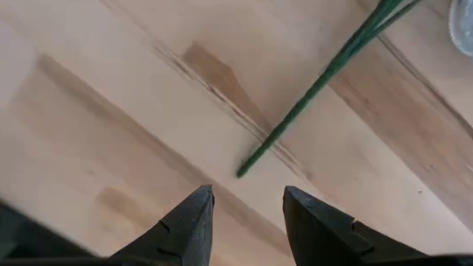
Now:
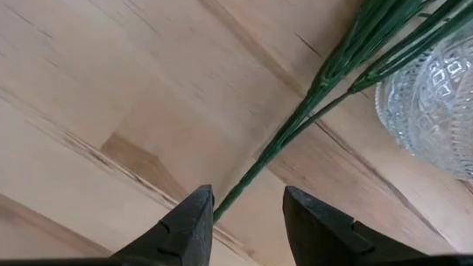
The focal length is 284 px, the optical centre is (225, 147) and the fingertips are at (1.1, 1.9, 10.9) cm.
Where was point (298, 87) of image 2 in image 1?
[364, 2]
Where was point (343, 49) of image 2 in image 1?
out of view
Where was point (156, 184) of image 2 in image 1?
[228, 95]
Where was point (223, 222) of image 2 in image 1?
[286, 139]
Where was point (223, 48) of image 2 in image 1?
out of view
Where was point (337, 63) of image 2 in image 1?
out of view
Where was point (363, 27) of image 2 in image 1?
out of view
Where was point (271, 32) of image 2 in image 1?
out of view
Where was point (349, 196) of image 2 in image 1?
[414, 126]
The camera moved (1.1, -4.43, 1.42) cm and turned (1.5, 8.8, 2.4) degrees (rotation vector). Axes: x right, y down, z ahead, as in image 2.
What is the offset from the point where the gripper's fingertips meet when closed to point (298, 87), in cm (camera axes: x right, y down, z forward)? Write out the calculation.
In image 1: (364, 2)
Lens distortion: small
Corrected for the turn = (364, 2) rotated by (-1.5, -8.8, -2.4) degrees = (307, 15)
Disparity in y = 15 - 87 = -72 px
Pixels from centre = 15 - 147 = -132 px
Depth = (focal length × move down - pixels from centre × move ahead) / disparity = (284 × (-4.43) - (-132) × 1.42) / (-72) = (-1258.12 - (-187.44)) / (-72) = -1070.68 / (-72) = 14.9 cm
Right of the camera = (x - centre x) × depth / focal length = (298 - 225) × 14.9 / 284 = 3.8 cm
Down from the camera = (y - centre y) × depth / focal length = (87 - 147) × 14.9 / 284 = -3.1 cm
Offset = (right, down, depth) - fingertips = (3.8, -3.1, 14.9) - (1.1, 1.9, 10.9) = (2.7, -5.0, 4.0) cm
Between the fingers? no
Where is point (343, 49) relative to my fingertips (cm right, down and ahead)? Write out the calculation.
In image 1: out of view, so can't triangulate
Depth ≈ 14.1 cm
Right of the camera = (x - centre x) × depth / focal length = (343 - 225) × 14.1 / 284 = 5.9 cm
Down from the camera = (y - centre y) × depth / focal length = (49 - 147) × 14.1 / 284 = -4.9 cm
Offset = (right, down, depth) - fingertips = (5.9, -4.9, 14.1) - (1.1, 1.9, 10.9) = (4.8, -6.8, 3.2) cm
Between the fingers? no
